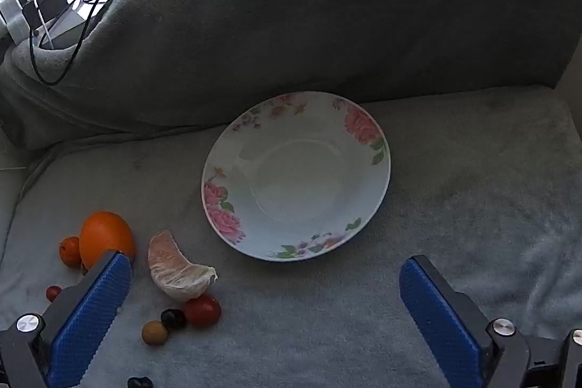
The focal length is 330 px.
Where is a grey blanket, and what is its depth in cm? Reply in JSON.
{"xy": [366, 358], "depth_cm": 21.1}
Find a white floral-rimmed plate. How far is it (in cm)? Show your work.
Position in the image: (296, 175)
Endpoints: (213, 228), (379, 126)
Span in the image = √((379 − 213)² + (228 − 126)²) = 195 px
Physical span ≈ 17.8 cm
Distance = focal length × physical span ÷ span in the image = 330 × 17.8 ÷ 195 = 30.1 cm
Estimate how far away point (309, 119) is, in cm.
33.6
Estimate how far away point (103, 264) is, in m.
0.094
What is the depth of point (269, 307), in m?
0.263
